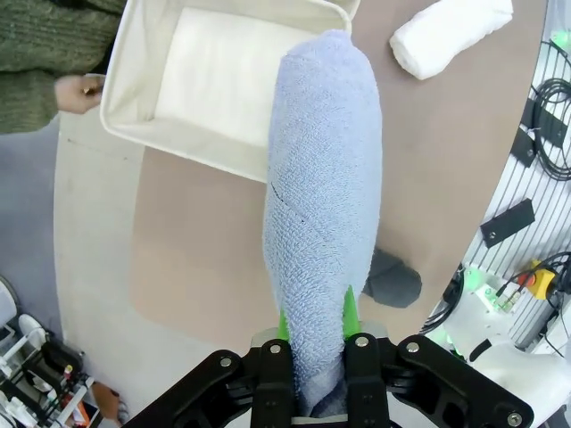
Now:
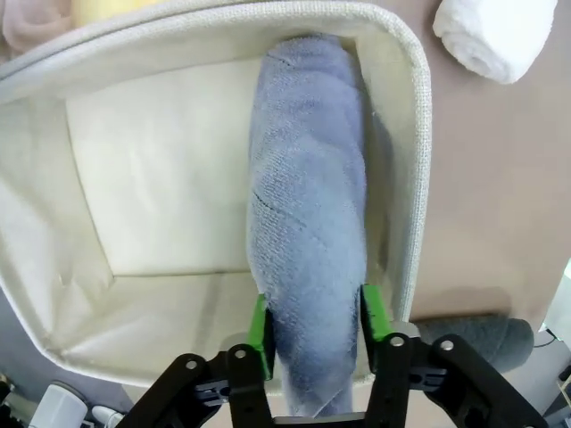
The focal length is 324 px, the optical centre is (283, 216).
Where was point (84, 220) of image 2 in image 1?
[158, 73]
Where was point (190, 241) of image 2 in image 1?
[213, 111]
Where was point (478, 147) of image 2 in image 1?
[402, 122]
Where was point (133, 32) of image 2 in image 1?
out of view
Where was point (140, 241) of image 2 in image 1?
[183, 101]
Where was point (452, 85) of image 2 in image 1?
[395, 80]
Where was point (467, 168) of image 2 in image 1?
[392, 132]
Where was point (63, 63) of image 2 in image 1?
out of view
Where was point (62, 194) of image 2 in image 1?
[158, 51]
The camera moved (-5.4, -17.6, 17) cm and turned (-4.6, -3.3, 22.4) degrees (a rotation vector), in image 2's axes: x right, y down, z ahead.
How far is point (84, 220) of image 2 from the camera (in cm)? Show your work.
Match in image 1: (158, 73)
Lens distortion: too large to triangulate
Estimated depth ≈ 27.7 cm
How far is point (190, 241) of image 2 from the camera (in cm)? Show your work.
Match in image 1: (213, 111)
Lens distortion: too large to triangulate
Estimated depth ≈ 30.5 cm
